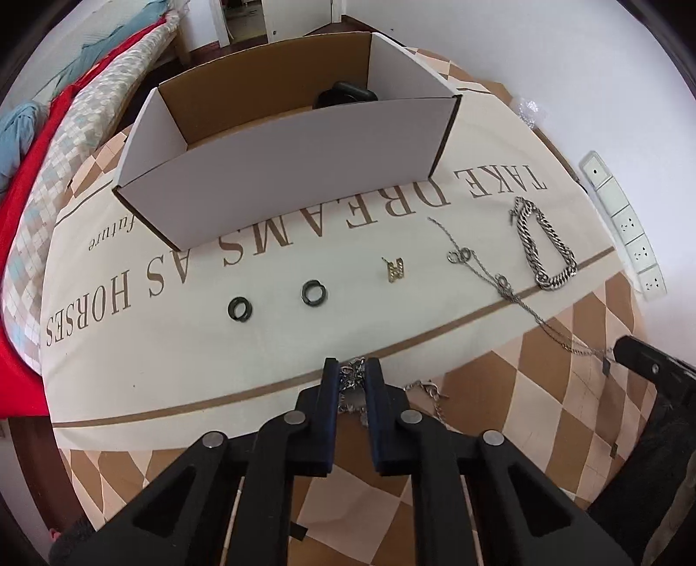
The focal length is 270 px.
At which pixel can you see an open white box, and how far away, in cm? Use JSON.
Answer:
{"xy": [283, 165], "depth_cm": 11.7}

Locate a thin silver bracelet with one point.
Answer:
(355, 383)

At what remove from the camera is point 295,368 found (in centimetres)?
13.0

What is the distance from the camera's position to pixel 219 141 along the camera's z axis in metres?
0.088

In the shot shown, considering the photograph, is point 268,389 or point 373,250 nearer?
point 268,389

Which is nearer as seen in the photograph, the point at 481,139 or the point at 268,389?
the point at 268,389

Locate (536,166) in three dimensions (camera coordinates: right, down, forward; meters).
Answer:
(0.176, -0.121, 0.184)

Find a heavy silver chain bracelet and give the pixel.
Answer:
(543, 244)

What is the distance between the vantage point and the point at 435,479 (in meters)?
0.052

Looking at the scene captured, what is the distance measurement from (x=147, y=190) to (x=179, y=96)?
11.8 centimetres

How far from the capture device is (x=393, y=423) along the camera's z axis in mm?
78

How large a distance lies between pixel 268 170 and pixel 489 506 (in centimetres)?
15.6

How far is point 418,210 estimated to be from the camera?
0.525ft

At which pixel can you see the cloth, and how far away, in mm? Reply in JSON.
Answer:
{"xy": [435, 312], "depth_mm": 141}

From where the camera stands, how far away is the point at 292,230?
15.3 cm

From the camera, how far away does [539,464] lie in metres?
0.113

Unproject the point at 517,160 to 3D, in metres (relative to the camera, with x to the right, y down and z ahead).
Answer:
(0.152, -0.123, 0.184)

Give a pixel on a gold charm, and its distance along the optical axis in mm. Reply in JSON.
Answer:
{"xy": [395, 270], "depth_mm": 147}

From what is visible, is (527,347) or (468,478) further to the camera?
(527,347)

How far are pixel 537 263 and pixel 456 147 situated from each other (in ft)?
0.364

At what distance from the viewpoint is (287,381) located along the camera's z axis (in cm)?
12.8

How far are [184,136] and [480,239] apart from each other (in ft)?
0.819
